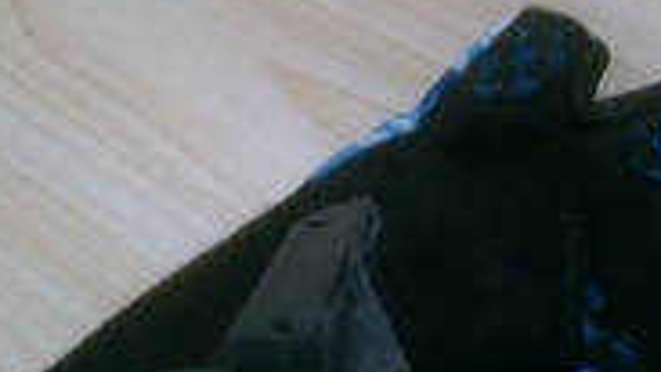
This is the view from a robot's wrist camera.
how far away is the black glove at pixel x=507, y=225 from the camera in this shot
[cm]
Roughly 9.7 centimeters.
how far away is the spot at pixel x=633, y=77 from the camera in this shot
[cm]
Roughly 14.0 centimeters.
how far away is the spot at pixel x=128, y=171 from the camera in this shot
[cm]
Roughly 14.8 centimeters.
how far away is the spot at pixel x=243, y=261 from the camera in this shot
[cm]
Roughly 10.2 centimeters.
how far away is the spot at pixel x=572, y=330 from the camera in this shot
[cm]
Roughly 8.8 centimeters.
